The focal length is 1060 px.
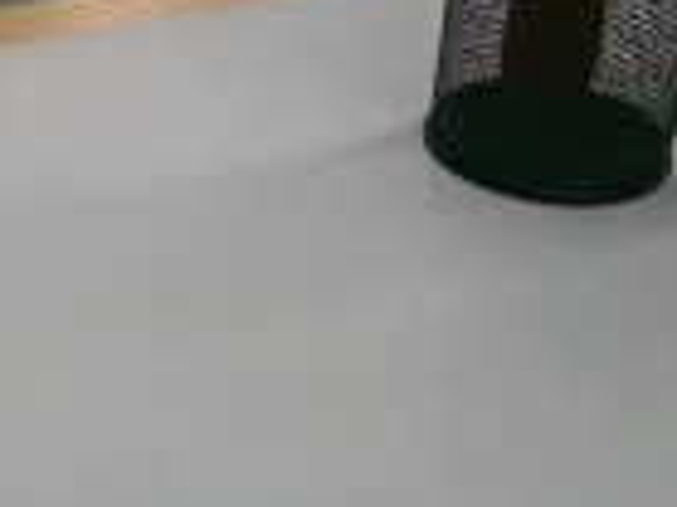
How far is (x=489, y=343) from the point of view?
0.945ft

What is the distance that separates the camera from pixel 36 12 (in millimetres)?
512

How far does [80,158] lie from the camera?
35.1cm

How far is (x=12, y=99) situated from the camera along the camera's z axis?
0.384 m

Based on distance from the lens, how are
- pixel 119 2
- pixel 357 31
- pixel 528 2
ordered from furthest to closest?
pixel 119 2, pixel 357 31, pixel 528 2

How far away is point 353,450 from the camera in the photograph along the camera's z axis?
251 mm

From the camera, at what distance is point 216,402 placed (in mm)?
260

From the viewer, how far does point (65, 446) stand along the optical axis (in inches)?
9.52

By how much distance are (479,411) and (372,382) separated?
0.026 m

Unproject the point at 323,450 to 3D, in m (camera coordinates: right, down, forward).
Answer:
(-0.005, 0.045, 0.250)

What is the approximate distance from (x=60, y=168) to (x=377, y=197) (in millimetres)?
105

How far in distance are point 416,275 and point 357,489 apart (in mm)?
87

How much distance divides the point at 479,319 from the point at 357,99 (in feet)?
0.445

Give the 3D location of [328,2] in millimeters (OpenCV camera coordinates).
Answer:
(-6, -116, 488)

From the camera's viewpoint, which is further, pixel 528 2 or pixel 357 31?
pixel 357 31

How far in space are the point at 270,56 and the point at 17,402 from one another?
0.733ft

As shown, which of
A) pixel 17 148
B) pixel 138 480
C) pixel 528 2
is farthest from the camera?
pixel 17 148

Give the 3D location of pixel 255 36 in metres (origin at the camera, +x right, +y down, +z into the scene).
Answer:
(-0.037, -0.093, 0.450)

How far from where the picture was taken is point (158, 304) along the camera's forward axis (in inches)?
11.38

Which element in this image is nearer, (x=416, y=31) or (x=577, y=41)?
(x=577, y=41)

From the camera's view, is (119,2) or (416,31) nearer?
(416,31)

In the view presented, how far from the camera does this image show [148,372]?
0.266 meters

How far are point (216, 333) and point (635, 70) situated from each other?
15.0 cm
